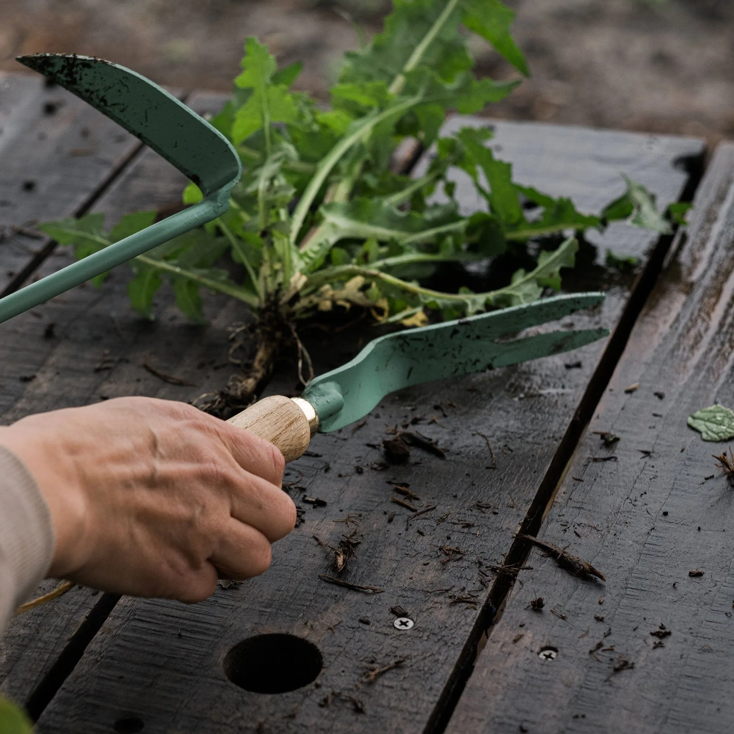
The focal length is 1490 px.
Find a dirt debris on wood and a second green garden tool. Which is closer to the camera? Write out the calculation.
Dirt debris on wood: pixel (566, 558), depth ≈ 65.6 cm
Second green garden tool: pixel (414, 366), depth ≈ 75.5 cm
Depths: 65.6 < 75.5
Closer: dirt debris on wood
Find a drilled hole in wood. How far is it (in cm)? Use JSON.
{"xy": [273, 663], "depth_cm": 63.5}
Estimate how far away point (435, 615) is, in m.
0.632
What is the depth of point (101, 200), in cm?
96.9
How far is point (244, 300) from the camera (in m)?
0.842
